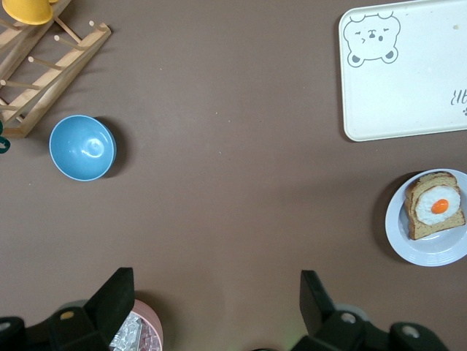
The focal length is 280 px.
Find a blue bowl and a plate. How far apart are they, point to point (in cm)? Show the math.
Blue bowl: pixel (82, 142), depth ≈ 60.9 cm
Plate: pixel (440, 248), depth ≈ 63.0 cm
Gap across the image ≈ 82.7 cm
Depth gap = 63.0 − 60.9 = 2.1 cm
Straight-line distance = √(gap across the image² + depth gap²) = √(82.7² + 2.1²) = 82.7 cm
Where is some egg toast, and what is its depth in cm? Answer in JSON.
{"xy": [432, 204], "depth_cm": 58.3}
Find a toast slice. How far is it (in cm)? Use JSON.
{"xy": [419, 229], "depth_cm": 61.2}
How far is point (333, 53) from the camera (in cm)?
58.6
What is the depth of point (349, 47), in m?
0.58
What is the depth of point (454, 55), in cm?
58.0
